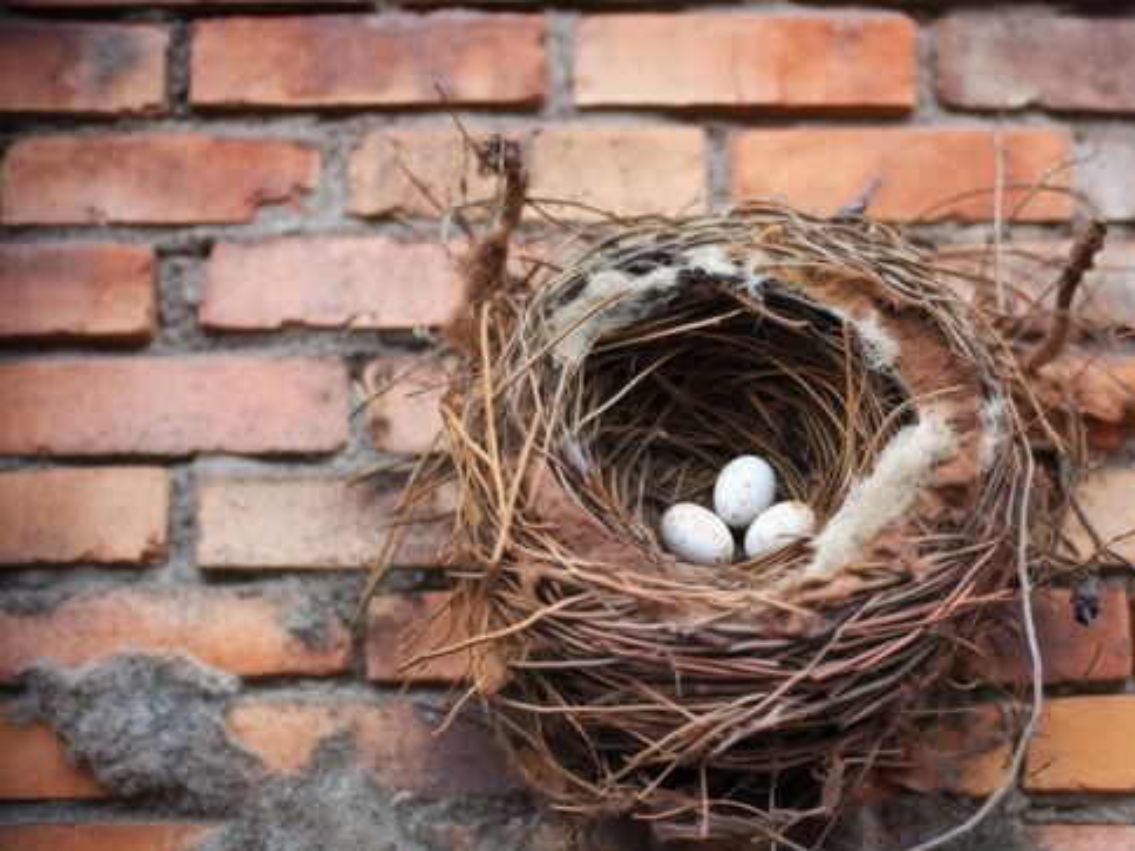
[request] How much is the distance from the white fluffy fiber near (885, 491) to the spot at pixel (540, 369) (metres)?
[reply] 0.20 metres
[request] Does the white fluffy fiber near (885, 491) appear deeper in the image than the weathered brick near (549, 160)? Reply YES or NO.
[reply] NO
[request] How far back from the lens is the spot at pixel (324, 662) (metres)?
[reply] 1.17 metres
